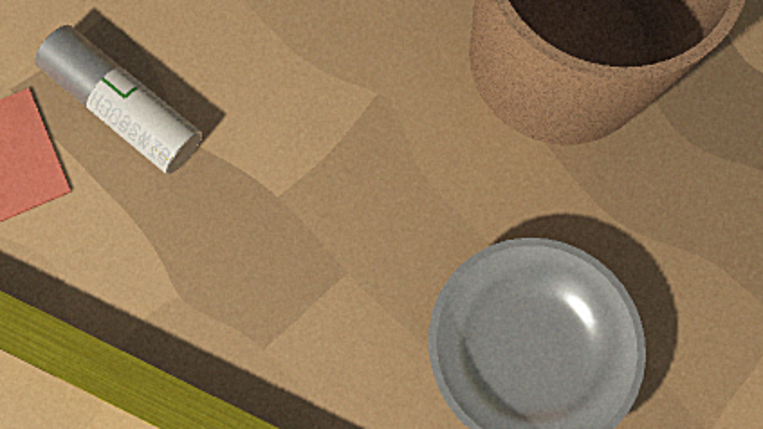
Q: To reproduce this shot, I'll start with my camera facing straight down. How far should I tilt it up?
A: 14 deg.
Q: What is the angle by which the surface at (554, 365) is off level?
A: 0 deg.
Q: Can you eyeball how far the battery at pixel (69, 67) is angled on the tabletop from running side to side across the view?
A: 39 deg.
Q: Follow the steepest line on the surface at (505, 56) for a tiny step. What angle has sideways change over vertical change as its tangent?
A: 4 deg.
